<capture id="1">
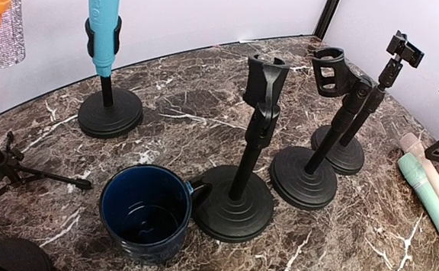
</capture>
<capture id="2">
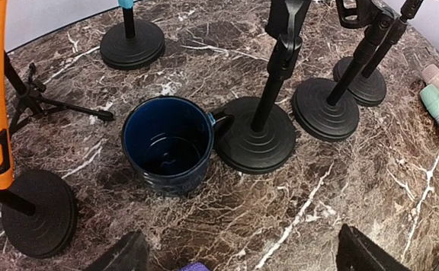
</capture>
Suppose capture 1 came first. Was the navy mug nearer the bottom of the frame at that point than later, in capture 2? Yes.
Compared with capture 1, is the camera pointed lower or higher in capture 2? Lower.
